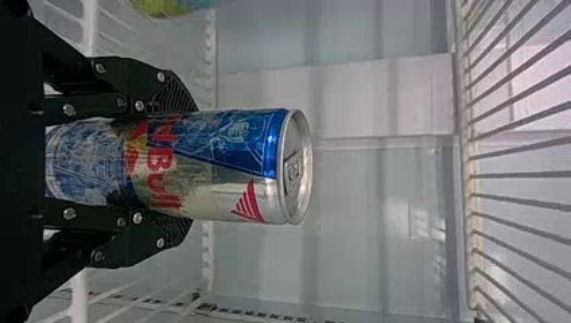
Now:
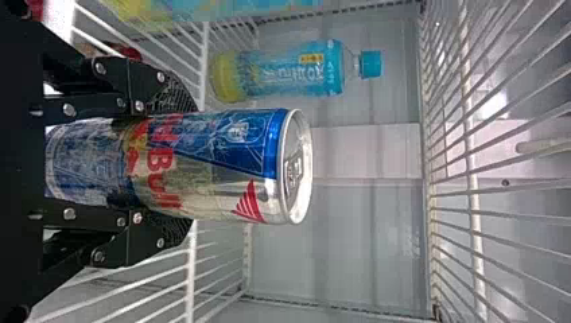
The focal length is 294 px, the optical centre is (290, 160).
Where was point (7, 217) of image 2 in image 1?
on the gripper
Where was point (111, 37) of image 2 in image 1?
out of view
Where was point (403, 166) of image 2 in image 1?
[427, 117]
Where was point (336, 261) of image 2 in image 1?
[330, 255]
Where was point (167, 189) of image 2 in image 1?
moved
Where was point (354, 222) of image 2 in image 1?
[356, 200]
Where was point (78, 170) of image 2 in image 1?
moved
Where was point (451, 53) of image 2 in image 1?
out of view
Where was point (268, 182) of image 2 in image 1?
moved
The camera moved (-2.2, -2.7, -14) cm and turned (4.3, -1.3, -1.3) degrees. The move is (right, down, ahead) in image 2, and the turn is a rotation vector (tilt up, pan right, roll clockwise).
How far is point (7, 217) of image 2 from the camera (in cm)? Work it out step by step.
Same point in image 1: it moves with the camera, so can't triangulate
Depth by eye ≈ 8.0 cm
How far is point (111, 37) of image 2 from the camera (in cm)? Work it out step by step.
Same point in image 1: out of view, so can't triangulate
Depth by eye ≈ 56.7 cm
